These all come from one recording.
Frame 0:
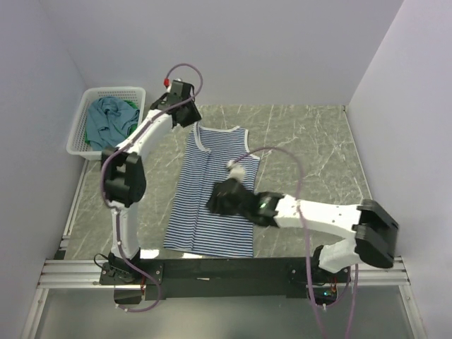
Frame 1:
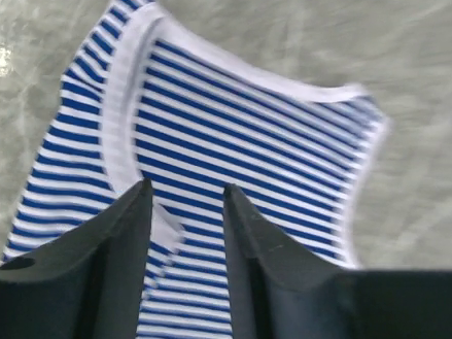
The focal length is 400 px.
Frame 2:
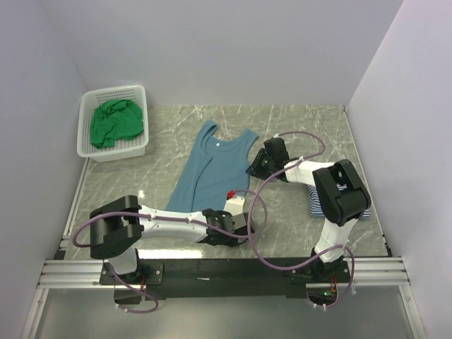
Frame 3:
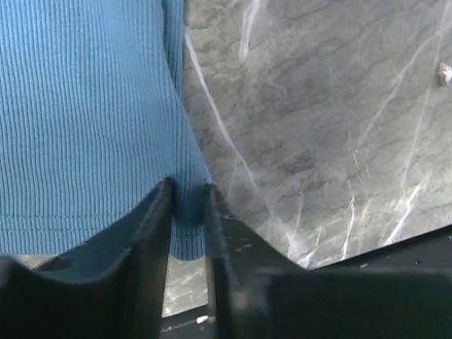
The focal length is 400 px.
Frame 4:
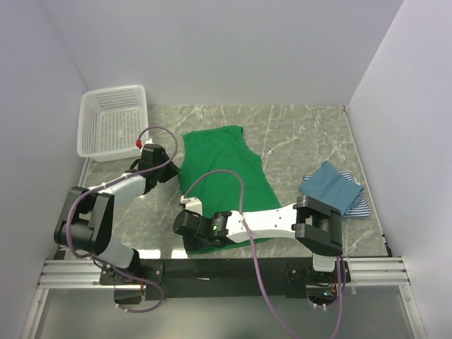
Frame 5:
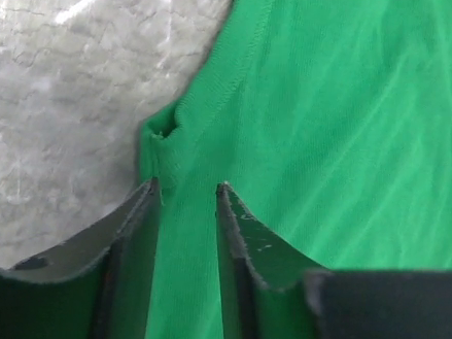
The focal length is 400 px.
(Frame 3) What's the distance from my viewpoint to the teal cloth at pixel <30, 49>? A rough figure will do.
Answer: Close to 13 centimetres.
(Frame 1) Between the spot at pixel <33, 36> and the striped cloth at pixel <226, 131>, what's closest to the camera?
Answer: The spot at pixel <33, 36>, it seems.
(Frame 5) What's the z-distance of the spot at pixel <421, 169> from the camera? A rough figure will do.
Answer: Somewhere near 32 centimetres.
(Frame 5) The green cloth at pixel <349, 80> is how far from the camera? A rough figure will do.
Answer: 25 centimetres from the camera.
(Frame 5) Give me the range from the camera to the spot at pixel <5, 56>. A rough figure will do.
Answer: Its depth is about 15 centimetres.
